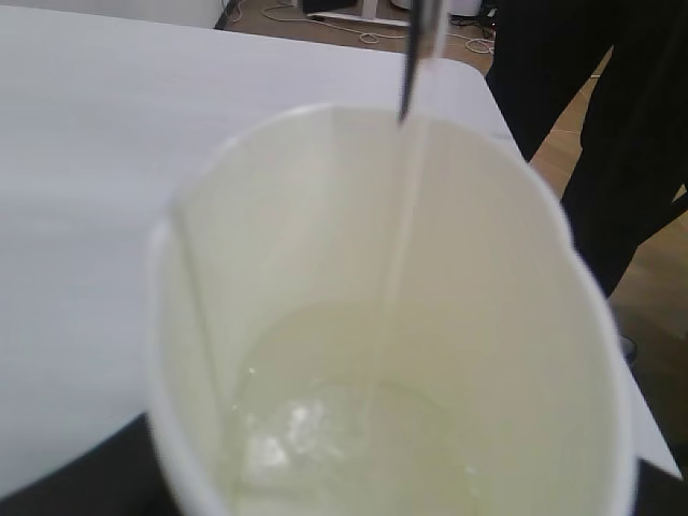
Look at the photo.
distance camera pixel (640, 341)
Around 1157 millimeters
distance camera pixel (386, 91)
Around 386 millimeters
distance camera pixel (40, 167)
Around 267 millimeters
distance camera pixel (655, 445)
Around 187 millimeters
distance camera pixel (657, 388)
Around 1065 millimeters
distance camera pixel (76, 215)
Around 243 millimeters
